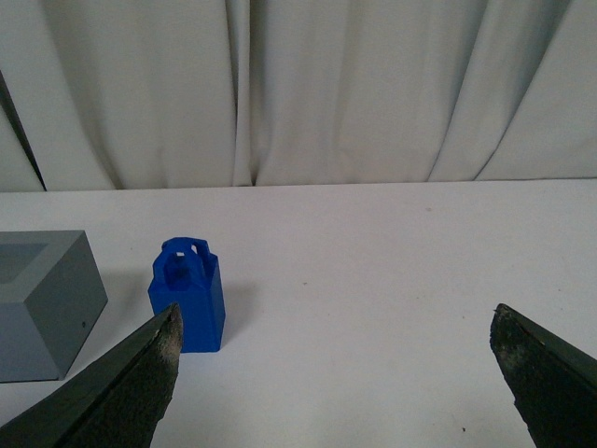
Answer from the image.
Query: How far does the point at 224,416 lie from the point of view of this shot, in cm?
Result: 26.1cm.
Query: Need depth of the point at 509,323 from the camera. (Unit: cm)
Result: 9.1cm.
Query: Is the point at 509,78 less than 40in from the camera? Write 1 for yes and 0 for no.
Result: 1
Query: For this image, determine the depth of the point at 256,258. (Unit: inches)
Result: 17.0in.
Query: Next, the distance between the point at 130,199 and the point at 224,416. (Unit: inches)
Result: 16.0in.
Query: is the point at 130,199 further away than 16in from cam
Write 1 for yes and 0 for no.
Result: 1
